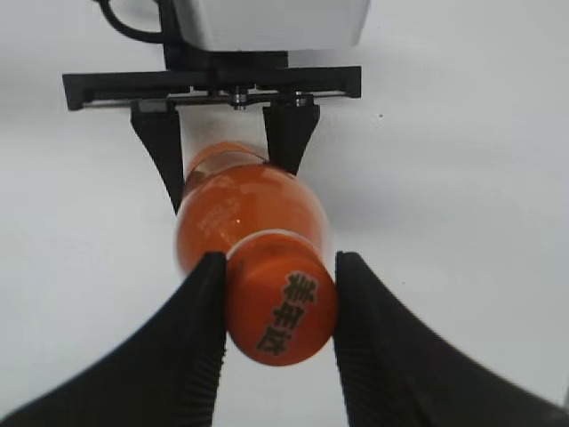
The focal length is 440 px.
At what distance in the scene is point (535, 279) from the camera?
0.417 meters

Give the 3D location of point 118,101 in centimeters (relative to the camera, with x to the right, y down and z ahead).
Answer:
(-8.6, -4.9, 22.4)

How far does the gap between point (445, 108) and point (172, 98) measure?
0.788 feet

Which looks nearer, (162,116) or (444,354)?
(444,354)

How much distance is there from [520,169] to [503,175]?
0.018 meters

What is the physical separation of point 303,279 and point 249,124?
24.6cm

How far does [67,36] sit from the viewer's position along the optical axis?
0.300 metres

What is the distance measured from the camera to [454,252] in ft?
1.291

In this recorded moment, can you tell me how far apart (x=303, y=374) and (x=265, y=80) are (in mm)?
267

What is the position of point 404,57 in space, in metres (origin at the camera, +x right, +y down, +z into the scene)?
(0.095, -0.114, 0.357)

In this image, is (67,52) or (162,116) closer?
(162,116)

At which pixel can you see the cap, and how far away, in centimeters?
(282, 310), 10.5 centimeters

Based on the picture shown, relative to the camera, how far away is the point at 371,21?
1.137 feet

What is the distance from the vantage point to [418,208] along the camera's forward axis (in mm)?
379

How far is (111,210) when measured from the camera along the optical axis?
32.4 cm

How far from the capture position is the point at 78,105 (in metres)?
0.215

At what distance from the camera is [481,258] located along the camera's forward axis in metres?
0.401
